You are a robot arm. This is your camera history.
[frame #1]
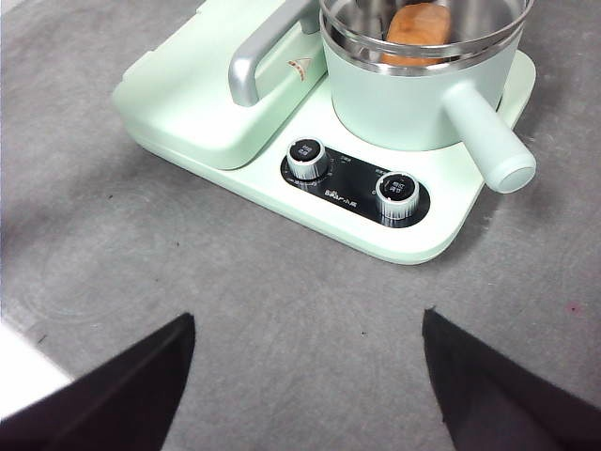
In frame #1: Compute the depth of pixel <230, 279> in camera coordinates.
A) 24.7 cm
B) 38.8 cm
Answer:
B
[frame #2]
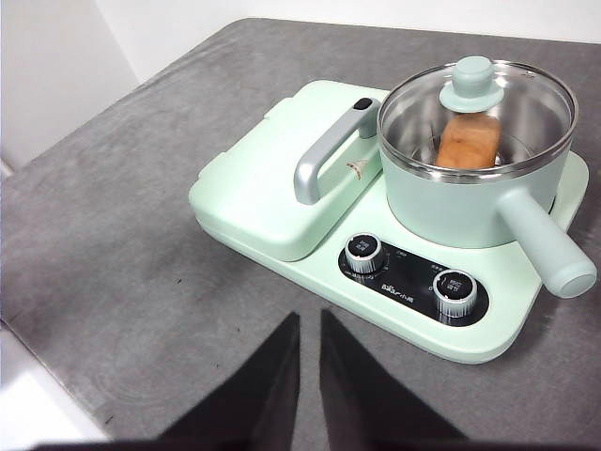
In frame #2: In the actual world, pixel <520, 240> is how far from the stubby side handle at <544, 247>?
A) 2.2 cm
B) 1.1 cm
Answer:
A
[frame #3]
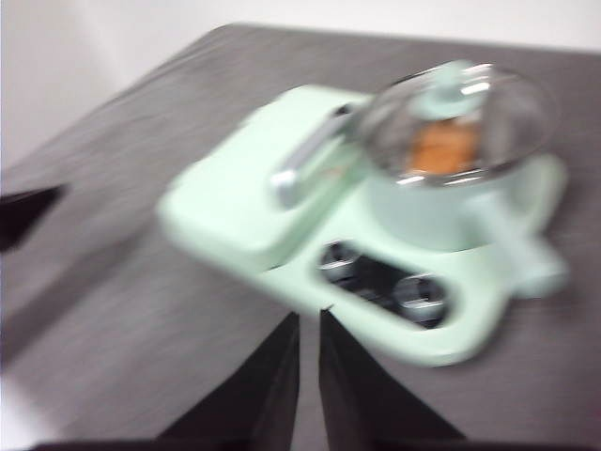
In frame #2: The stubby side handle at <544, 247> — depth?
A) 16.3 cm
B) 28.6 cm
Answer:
B
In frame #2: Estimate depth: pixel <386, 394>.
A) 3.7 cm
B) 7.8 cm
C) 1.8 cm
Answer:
B
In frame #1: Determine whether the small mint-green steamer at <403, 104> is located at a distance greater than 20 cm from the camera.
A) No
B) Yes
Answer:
B
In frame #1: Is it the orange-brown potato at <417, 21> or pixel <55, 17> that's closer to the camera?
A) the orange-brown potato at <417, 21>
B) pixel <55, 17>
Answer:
A
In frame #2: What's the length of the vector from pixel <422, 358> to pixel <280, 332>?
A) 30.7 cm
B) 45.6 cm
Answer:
A
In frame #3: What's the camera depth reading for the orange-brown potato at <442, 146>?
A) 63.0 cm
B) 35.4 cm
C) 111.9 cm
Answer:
B
